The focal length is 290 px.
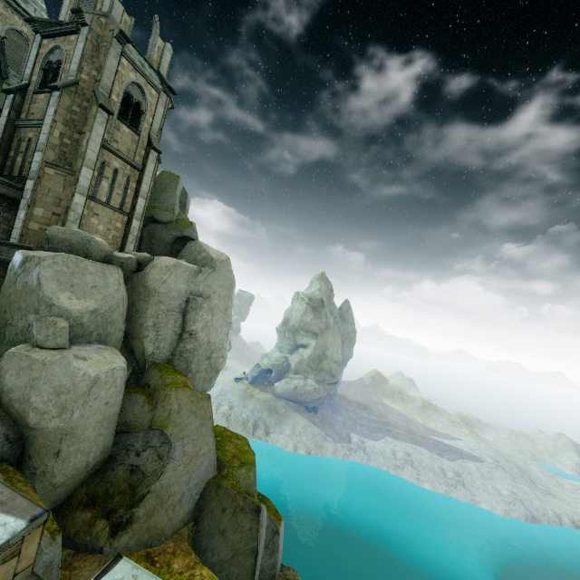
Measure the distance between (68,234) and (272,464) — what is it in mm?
40918

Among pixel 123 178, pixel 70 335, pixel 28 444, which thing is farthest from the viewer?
pixel 123 178

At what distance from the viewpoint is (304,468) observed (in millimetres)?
44250

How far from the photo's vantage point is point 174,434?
1525 cm

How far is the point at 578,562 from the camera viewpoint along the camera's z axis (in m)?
39.5

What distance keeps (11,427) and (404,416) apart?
246ft

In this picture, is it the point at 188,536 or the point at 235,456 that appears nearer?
the point at 188,536

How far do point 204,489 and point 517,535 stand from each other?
48.6m

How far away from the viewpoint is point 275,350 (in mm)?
67125

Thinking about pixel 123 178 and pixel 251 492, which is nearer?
pixel 251 492

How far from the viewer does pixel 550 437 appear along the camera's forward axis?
240ft

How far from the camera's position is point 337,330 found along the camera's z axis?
233 feet

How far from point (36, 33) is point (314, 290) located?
2290 inches

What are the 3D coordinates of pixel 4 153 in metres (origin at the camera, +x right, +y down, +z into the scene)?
(-17.48, -8.34, 17.73)

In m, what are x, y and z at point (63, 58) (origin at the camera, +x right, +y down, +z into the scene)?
(-13.64, -13.97, 17.50)

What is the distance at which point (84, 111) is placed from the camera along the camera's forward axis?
1734cm

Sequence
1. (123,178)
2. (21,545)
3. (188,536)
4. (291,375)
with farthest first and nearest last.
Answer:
(291,375) → (123,178) → (188,536) → (21,545)

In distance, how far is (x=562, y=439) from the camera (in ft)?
233

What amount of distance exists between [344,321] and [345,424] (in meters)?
27.7

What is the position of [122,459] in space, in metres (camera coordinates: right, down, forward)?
(-8.41, 8.55, 14.59)

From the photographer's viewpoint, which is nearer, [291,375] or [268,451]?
[268,451]

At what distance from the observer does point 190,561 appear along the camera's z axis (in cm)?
1303

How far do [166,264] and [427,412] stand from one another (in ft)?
252
